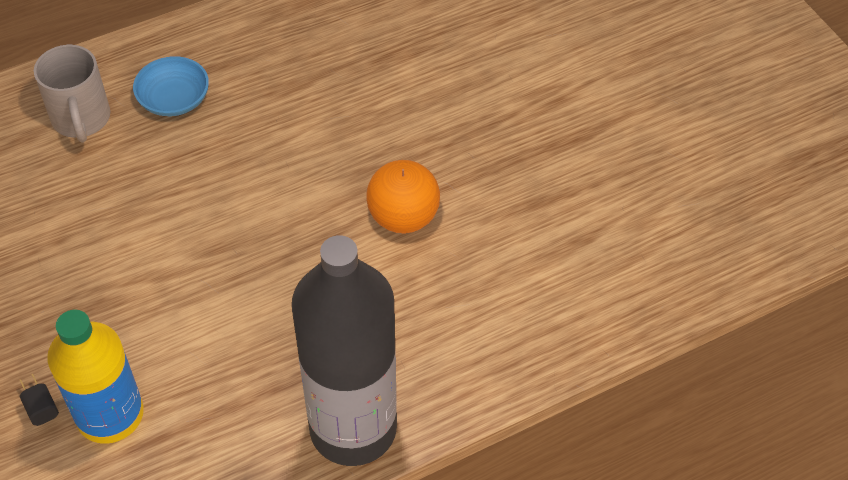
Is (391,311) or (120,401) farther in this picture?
(120,401)

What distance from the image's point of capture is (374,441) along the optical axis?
4.082 ft

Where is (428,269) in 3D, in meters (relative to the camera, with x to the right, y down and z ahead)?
(0.005, 0.032, 1.407)

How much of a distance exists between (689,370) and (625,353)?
85.7 cm

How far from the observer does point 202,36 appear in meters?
1.602

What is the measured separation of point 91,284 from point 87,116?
21.3 cm

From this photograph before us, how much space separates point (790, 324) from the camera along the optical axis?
2220mm

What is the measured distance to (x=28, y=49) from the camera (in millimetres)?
2570

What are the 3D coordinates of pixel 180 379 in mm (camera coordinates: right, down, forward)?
(-249, 143, 1328)

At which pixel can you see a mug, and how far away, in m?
(75, 103), 1.444 m

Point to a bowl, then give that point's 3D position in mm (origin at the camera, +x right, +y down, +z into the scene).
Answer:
(171, 86), at (-302, -183, 1549)

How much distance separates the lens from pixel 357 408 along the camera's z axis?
117.6cm

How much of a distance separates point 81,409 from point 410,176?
1.366 feet

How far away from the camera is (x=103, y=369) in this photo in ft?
3.903

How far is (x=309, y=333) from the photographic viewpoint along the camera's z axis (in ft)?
3.567

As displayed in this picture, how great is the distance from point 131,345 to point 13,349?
0.400 feet

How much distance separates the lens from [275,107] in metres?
1.537

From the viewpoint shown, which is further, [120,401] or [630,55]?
[630,55]

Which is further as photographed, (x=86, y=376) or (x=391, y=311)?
(x=86, y=376)
